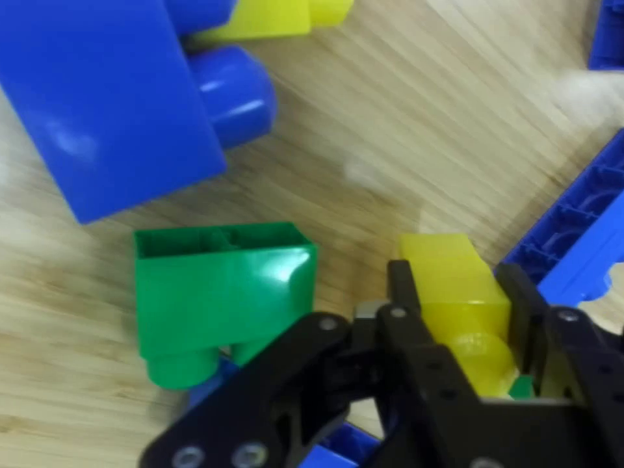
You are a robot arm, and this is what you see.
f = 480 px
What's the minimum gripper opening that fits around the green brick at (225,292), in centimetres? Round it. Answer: 6
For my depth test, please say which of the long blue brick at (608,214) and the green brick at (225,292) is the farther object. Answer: long blue brick
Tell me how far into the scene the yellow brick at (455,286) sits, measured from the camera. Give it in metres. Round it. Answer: 0.15
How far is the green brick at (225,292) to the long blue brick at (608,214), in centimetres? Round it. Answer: 20
